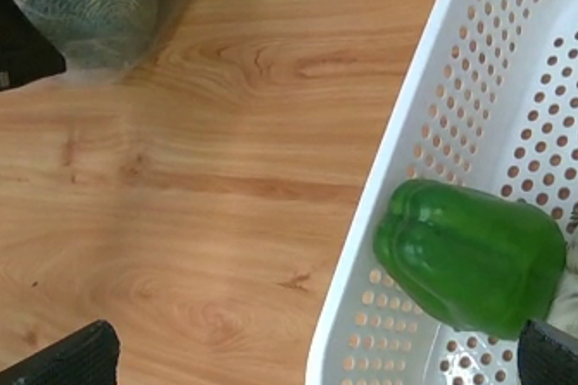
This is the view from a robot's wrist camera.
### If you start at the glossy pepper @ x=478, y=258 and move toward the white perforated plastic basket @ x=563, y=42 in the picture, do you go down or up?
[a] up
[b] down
[a]

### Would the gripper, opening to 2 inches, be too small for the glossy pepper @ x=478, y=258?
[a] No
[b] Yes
[b]

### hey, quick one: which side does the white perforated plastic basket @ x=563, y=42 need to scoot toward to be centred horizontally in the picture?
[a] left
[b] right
[a]

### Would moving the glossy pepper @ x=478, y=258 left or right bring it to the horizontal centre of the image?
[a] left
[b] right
[a]

